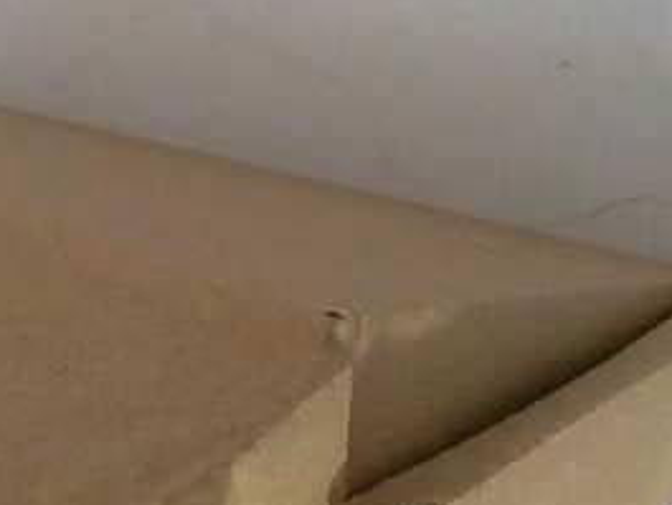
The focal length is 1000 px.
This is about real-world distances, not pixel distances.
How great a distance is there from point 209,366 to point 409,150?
0.595 ft

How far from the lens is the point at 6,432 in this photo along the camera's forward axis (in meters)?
0.09

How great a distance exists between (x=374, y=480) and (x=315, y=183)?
0.550 ft

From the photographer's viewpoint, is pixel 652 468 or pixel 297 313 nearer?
pixel 297 313

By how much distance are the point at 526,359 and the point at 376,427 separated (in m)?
0.04

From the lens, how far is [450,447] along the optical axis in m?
0.13

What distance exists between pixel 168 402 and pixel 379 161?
0.627ft

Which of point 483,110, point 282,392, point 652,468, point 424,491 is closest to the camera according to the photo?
point 282,392

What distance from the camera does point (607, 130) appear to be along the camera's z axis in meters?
0.24

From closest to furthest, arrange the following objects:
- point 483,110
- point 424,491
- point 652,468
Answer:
point 424,491
point 652,468
point 483,110

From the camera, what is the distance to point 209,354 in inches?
3.74

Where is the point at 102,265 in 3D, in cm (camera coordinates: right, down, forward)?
(-2.6, 0.1, 10.9)

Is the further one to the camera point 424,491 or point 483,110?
point 483,110

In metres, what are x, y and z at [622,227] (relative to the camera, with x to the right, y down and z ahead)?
(0.064, -0.005, 0.243)

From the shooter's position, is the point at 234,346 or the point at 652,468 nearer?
the point at 234,346

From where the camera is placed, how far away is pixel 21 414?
8.8 cm

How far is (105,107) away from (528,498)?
0.749 ft

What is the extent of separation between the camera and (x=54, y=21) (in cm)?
33.2

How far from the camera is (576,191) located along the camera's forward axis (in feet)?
0.81

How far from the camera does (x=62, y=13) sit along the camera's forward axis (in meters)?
0.33

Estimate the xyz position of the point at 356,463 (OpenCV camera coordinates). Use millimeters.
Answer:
(2, 23, 108)

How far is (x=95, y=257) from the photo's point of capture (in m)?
0.11
